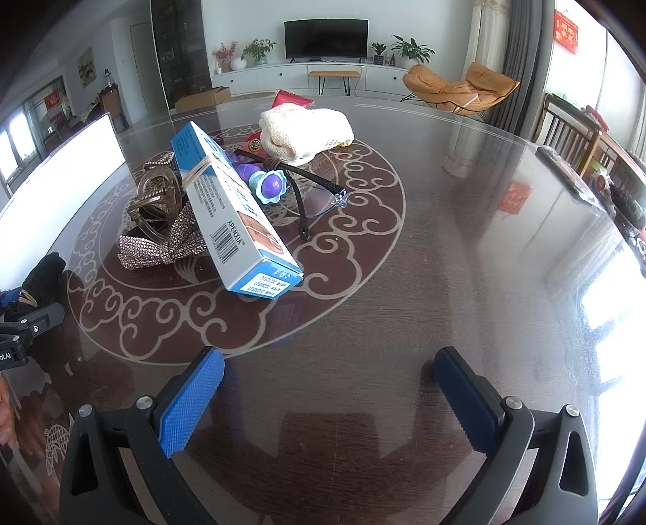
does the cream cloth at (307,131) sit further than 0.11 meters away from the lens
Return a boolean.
True
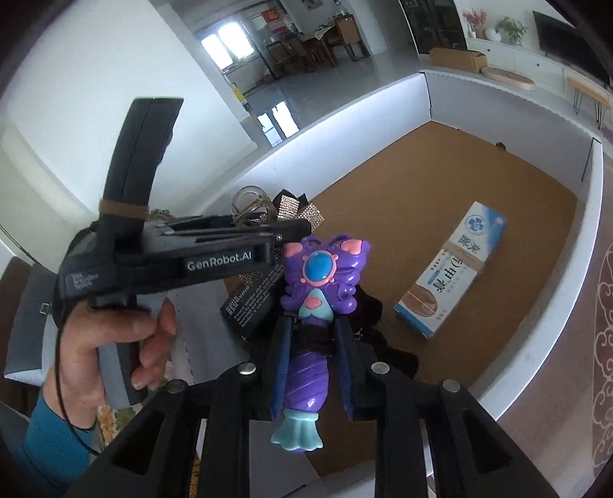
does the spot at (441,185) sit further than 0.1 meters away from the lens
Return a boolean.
True
